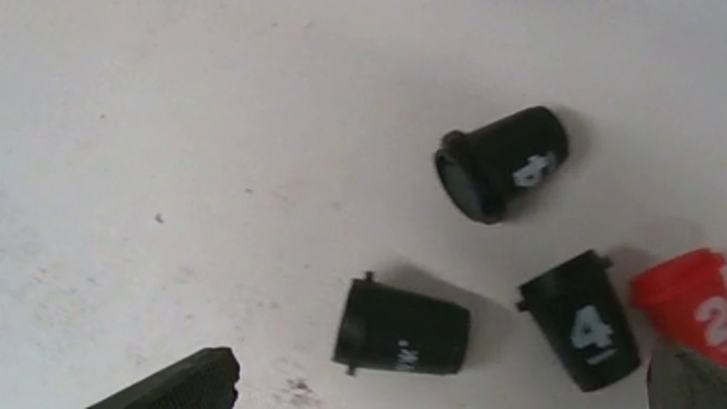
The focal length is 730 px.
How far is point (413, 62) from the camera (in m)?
0.293
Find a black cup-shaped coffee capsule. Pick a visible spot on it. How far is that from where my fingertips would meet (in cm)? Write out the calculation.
Where the fingertips would meet: at (414, 368), depth: about 14.9 cm
Black cup-shaped coffee capsule: at (571, 302), depth: about 24.0 cm
Forward = object depth - fingertip depth = 24.0 - 14.9 = 9.1 cm
Right of the fingertips: about 4.8 cm
Down from the fingertips: about -1.1 cm
Total distance = sqrt(forward^2 + right^2 + down^2) = sqrt(9.1^2 + 4.8^2 + (-1.1)^2) = 10.3 cm
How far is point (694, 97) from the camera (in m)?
0.288
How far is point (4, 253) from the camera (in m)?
0.279
